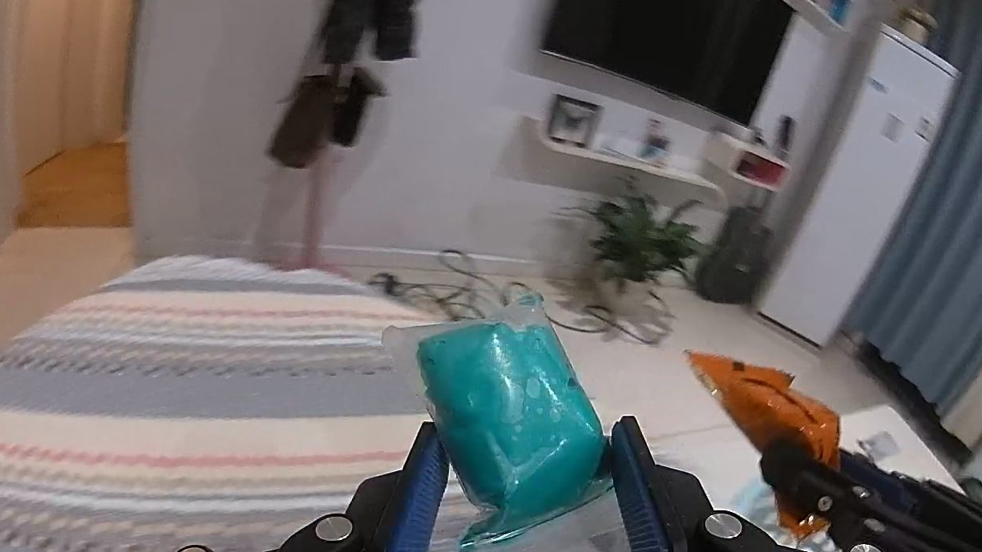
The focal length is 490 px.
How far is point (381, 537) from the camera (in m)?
0.075
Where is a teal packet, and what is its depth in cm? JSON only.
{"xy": [520, 431], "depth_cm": 11.0}
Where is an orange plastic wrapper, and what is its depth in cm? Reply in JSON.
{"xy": [761, 402], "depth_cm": 17.2}
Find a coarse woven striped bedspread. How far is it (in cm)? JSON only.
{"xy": [212, 402], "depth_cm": 24.0}
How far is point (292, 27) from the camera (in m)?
1.179
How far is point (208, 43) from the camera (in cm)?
109.8
